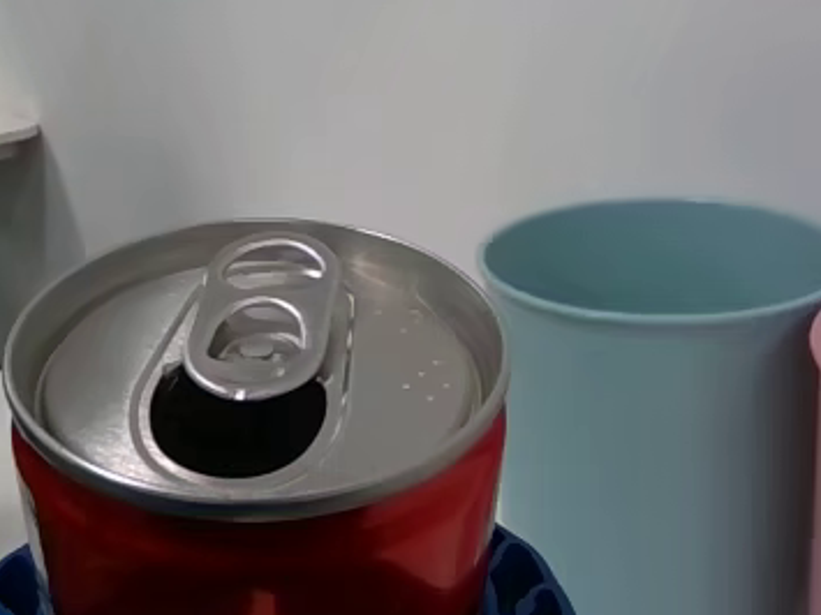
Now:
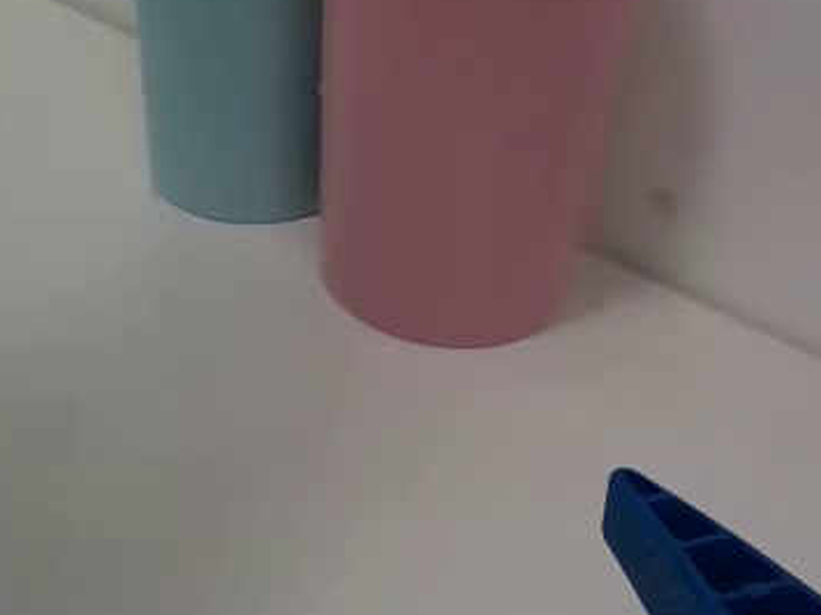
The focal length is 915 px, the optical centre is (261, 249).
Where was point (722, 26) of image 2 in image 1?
out of view
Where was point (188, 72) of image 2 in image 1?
[596, 540]
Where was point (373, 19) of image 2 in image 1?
out of view
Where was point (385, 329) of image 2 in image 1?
out of view
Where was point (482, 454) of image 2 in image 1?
out of view
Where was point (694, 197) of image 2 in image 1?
out of view
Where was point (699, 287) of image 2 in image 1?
out of view
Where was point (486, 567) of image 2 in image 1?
out of view
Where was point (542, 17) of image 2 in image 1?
out of view
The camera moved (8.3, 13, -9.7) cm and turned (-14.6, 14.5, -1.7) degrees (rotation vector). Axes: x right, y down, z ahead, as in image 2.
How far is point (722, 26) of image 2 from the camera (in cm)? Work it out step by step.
Same point in image 1: out of view, so can't triangulate
Depth ≈ 47.2 cm
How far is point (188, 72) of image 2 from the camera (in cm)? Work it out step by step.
Same point in image 1: (596, 540)
Lens distortion: small
With the camera's turn undone = (596, 540) rotated by (14.6, -14.5, 1.7) degrees = (336, 293)
Disparity in y = 293 - 72 = 221 px
Pixels from centre = 293 - 249 = 44 px
Depth = (focal length * move down - pixels from centre * move ahead) / disparity = (915 * 13 - 44 * (-9.7)) / 221 = (11895 - (-426.8)) / 221 = 12321.8 / 221 = 55.8 cm
